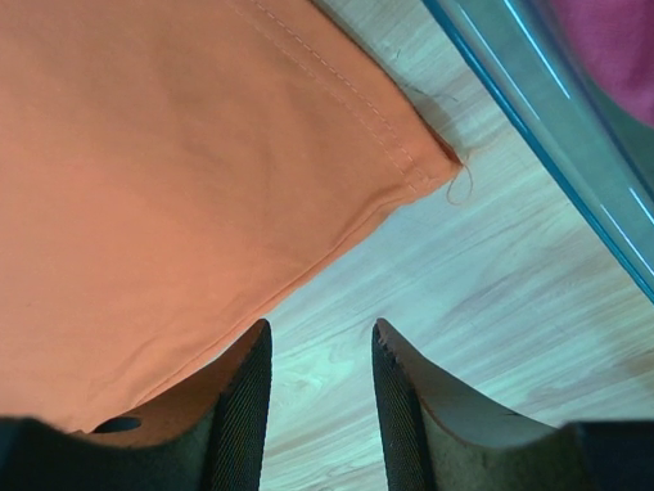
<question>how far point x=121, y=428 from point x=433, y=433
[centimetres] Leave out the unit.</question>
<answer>4.5</answer>
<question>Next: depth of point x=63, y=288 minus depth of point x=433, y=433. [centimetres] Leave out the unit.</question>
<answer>19.1</answer>
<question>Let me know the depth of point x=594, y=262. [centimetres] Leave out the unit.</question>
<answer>21.9</answer>
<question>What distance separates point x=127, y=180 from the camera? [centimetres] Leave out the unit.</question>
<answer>21.2</answer>
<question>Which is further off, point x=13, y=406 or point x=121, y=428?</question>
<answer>point x=13, y=406</answer>
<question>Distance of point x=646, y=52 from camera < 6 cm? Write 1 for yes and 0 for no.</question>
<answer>0</answer>
